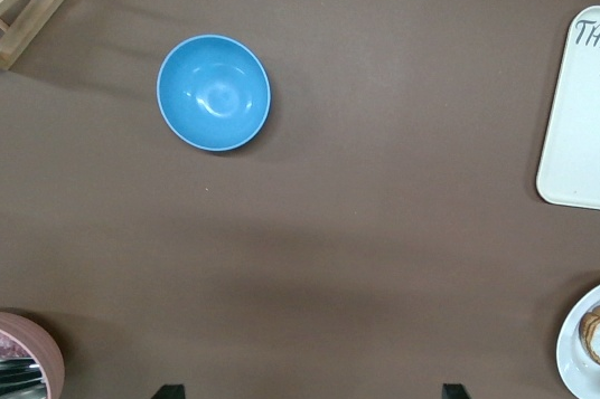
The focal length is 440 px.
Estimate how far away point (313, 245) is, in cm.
61.9
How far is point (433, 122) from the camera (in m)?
0.591
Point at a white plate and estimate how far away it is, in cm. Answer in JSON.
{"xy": [599, 386], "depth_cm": 66.7}
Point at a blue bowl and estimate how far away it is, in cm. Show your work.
Location: (213, 84)
Endpoints: (213, 35), (213, 150)
Size in pixels = 150 - 35 = 115 px
Physical size: about 13.6 cm
Distance = focal length * physical size / size in pixels = 440 * 13.6 / 115 = 52.0 cm
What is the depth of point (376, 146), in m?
0.594
